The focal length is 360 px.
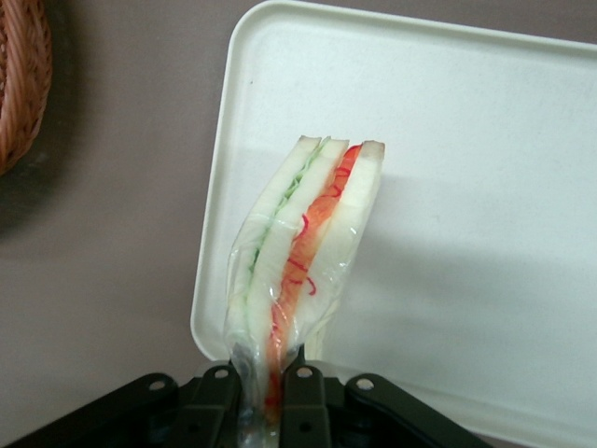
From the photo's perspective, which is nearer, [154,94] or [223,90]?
[223,90]

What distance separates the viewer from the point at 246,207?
0.885ft

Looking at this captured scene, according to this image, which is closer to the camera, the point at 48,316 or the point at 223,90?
the point at 223,90

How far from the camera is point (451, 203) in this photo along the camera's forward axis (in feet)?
0.813

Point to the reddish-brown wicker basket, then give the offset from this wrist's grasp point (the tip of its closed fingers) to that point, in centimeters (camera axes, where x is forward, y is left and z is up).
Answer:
[20,76], offset (5.7, 15.9, 14.6)

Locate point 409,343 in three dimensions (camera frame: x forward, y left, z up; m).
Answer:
(0.269, -0.081, -0.086)

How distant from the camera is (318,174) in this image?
184 millimetres

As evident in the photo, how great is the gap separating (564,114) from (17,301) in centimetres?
44.9

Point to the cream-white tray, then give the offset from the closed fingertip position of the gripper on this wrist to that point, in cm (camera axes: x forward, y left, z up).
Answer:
[466,187], offset (8.1, -12.5, 8.1)

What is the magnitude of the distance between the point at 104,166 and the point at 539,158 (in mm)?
313

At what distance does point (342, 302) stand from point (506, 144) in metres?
0.156

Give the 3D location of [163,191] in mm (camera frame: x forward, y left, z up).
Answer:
(279, 106, 29)

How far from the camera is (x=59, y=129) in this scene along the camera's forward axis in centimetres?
28.0

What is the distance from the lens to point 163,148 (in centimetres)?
27.3

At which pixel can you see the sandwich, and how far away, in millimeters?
[303, 238], 157 millimeters

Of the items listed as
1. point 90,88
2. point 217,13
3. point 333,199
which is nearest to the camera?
point 333,199

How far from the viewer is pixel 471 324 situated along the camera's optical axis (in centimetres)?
26.0

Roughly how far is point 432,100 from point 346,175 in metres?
0.104

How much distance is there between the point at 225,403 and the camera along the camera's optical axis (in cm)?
9.9

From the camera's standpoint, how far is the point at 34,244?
0.303 metres
